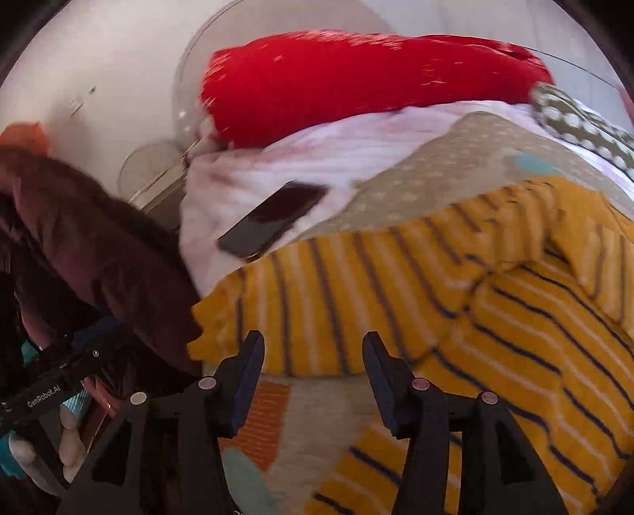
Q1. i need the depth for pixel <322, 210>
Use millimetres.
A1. approx. 306mm

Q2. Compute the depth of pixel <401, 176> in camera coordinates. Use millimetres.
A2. approx. 278mm

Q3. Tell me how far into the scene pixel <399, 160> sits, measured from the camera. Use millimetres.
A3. approx. 304mm

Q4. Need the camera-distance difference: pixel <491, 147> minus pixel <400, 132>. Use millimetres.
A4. approx. -119mm

